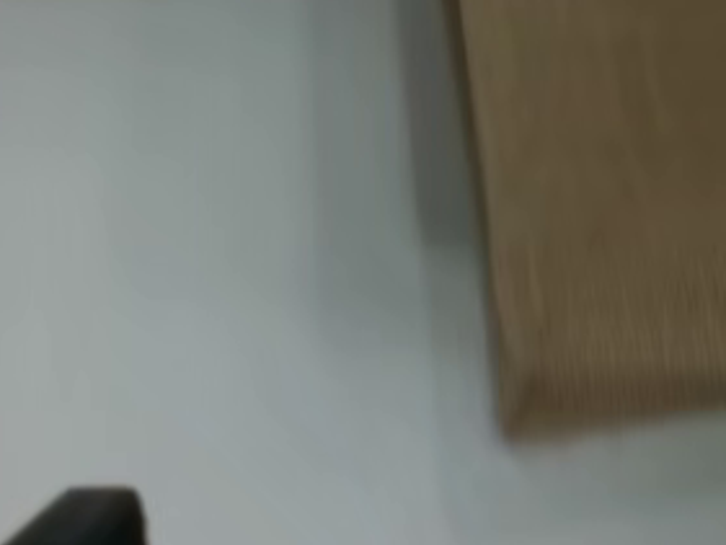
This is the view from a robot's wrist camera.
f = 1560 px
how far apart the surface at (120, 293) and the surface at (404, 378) They're about 8.1 cm apart.
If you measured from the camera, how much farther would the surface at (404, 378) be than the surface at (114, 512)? I'd say 30.7 cm.
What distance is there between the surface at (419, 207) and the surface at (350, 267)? I get 2.6 cm.
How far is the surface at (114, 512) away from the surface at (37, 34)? Roughly 36.2 cm in a straight line.
